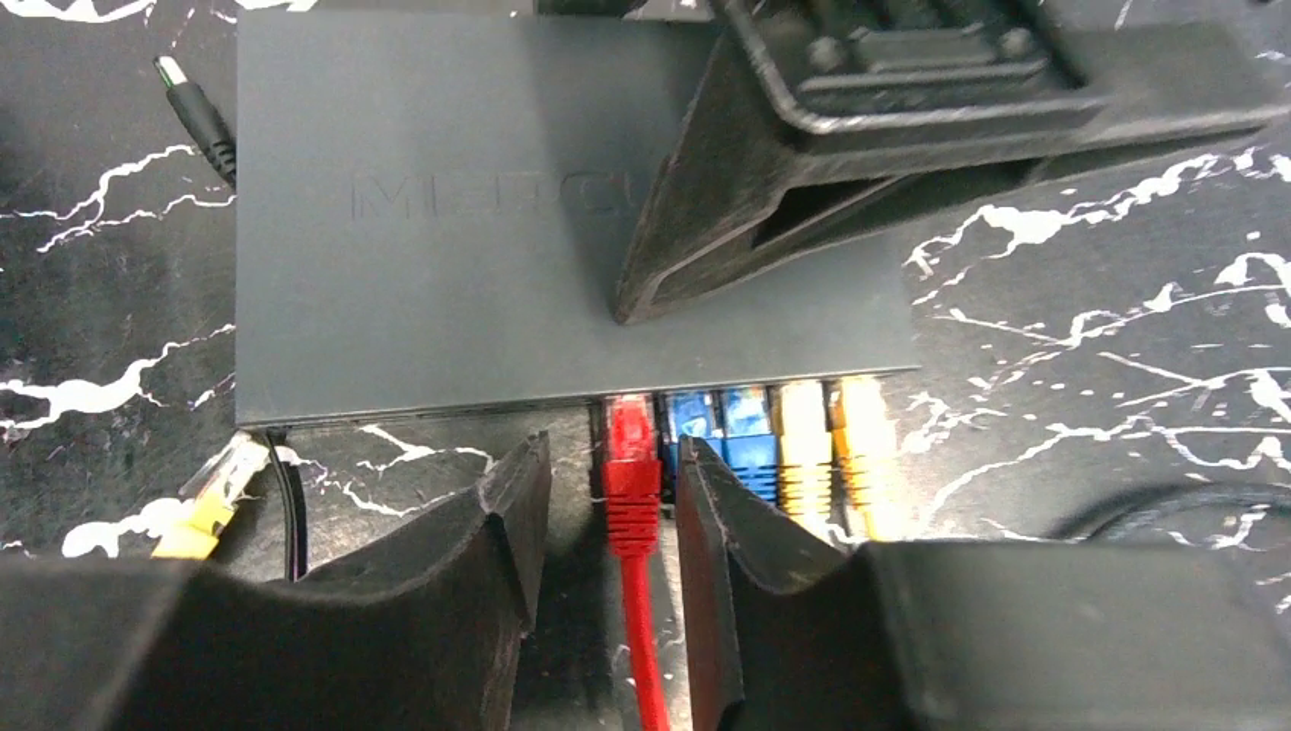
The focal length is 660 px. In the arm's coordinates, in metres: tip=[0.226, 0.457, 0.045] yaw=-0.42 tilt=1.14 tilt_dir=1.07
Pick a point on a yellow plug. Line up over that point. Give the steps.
Yellow plug: at (800, 396)
Spot straight below the gripper: (606, 455)
Error right in the picture: about 0.049 m
Error up in the picture: about 0.015 m
Picture right, in the arm's axes = (cos(yaw), sin(yaw)) = (cos(-0.42), sin(-0.42)) = (0.913, -0.408)
Picture up, in the arm's axes = (-sin(yaw), cos(yaw)) = (0.408, 0.913)
Move = error right * picture right + error up * picture up = 0.049 * (0.913, -0.408) + 0.015 * (0.408, 0.913) = (0.051, -0.006) m
New position = tip + move = (0.226, 0.457) + (0.051, -0.006) = (0.277, 0.451) m
Length of the move = sqrt(0.051^2 + (-0.006)^2) = 0.051 m
Lined up to begin with (within 0.02 m)? 0.051 >= 0.02, so no
